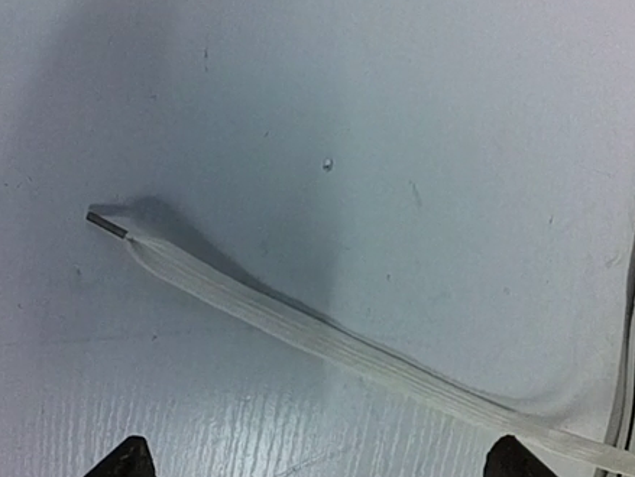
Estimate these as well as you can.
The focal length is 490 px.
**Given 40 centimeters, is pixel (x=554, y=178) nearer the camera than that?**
Yes.

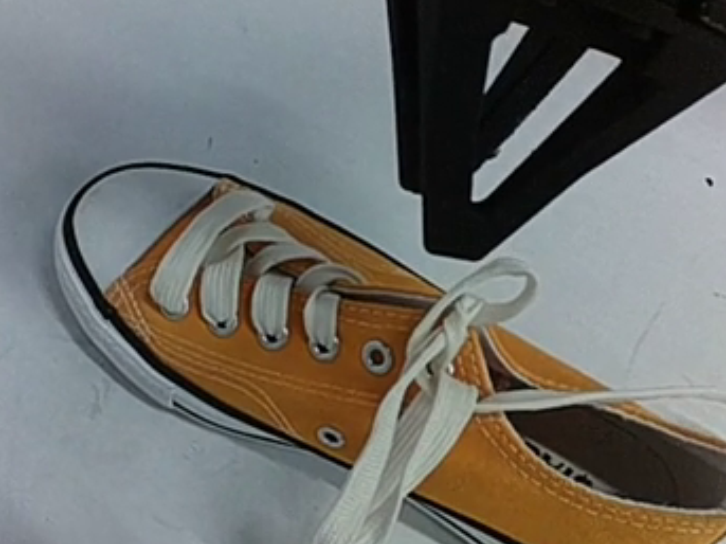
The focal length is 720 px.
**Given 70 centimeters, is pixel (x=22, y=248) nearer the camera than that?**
Yes.

